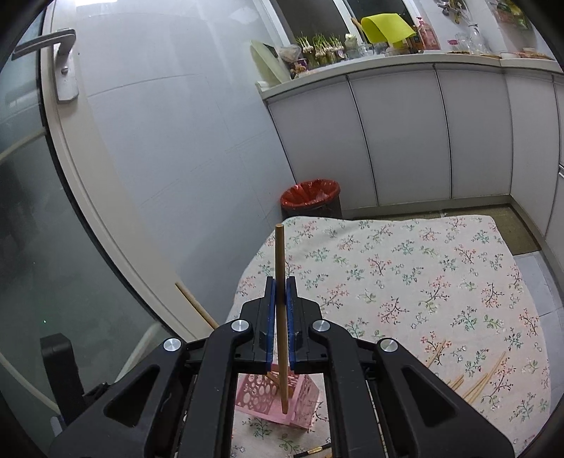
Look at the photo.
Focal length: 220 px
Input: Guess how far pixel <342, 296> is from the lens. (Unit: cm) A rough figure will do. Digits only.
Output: 38
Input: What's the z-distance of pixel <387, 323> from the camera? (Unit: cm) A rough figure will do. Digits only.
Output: 30
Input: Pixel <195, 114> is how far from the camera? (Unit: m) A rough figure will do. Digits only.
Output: 0.54
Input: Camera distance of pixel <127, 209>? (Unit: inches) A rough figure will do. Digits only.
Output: 10
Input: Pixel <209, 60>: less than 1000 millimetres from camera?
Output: Yes.
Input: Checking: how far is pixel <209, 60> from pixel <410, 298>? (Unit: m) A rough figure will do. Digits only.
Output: 0.92
